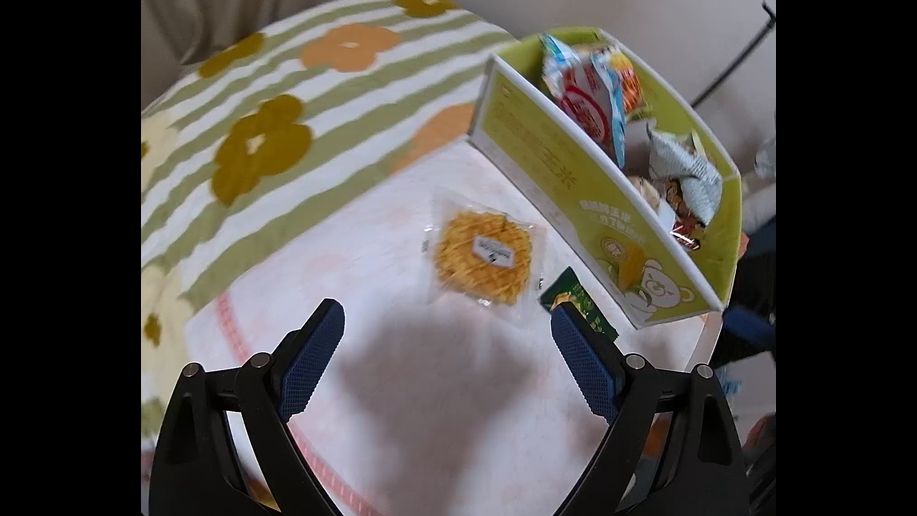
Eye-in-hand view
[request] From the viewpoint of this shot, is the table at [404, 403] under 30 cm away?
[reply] Yep
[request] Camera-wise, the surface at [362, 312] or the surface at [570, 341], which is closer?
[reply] The surface at [570, 341]
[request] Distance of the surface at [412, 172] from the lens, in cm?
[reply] 29.3 cm
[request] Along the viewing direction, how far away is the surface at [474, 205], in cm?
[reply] 28.6 cm
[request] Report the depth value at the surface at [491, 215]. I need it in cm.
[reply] 26.1 cm
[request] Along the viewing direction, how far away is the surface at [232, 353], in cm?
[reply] 19.3 cm
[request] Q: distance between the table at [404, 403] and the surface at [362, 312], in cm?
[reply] 9.0 cm
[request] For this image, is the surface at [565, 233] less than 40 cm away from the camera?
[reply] Yep
